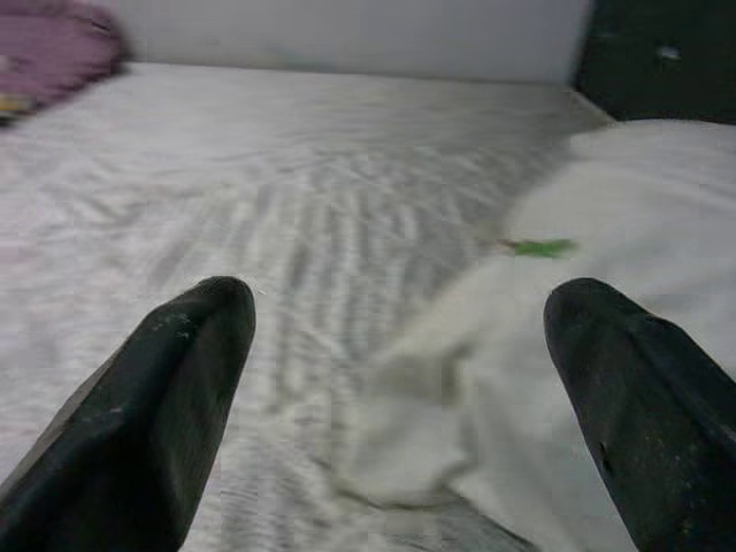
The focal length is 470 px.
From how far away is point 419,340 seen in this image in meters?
0.300

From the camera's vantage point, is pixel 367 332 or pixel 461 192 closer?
pixel 367 332

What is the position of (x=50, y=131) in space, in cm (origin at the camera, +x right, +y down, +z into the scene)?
(-56.5, -25.3, 82.7)

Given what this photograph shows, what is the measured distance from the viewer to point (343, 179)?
2.317 ft

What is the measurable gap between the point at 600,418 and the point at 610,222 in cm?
27.5

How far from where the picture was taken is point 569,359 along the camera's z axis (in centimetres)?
9.4

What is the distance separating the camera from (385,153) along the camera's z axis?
80.6cm

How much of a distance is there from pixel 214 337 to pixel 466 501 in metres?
0.280

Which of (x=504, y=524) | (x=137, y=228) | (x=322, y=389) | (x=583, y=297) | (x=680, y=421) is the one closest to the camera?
(x=680, y=421)

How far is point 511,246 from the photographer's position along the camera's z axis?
32.4 cm

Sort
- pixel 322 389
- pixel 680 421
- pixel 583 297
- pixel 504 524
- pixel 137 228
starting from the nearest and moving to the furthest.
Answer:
1. pixel 680 421
2. pixel 583 297
3. pixel 504 524
4. pixel 322 389
5. pixel 137 228

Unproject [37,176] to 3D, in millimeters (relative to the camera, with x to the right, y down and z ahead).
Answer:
(-477, -141, 673)

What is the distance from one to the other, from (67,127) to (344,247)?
0.639 m

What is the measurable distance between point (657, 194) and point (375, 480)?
28.6 centimetres

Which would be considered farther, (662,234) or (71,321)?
(71,321)

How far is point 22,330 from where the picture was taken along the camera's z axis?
417mm

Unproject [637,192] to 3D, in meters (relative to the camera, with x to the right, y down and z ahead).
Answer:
(0.202, -0.062, 0.351)

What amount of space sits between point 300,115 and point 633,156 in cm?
68.4

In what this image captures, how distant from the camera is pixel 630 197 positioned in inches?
13.67

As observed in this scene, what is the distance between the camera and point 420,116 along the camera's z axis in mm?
979

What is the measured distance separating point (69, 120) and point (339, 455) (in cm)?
86.7

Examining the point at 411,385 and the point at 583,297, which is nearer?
the point at 583,297

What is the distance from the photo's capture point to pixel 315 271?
0.507 m
